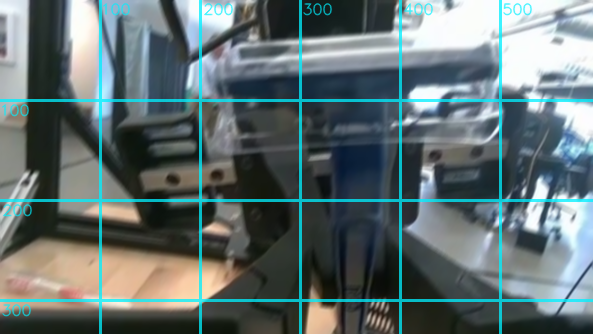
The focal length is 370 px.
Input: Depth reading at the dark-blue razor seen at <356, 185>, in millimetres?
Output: 82 mm
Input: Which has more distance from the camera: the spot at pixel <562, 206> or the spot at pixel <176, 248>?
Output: The spot at pixel <562, 206>
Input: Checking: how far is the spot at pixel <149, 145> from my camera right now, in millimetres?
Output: 171 mm
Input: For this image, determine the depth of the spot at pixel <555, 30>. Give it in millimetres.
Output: 4074 mm
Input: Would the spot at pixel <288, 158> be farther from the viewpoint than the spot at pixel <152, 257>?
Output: Nope
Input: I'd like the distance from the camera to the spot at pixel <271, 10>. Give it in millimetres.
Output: 153 mm
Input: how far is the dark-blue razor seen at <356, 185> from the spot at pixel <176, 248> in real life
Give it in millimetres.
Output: 597 mm
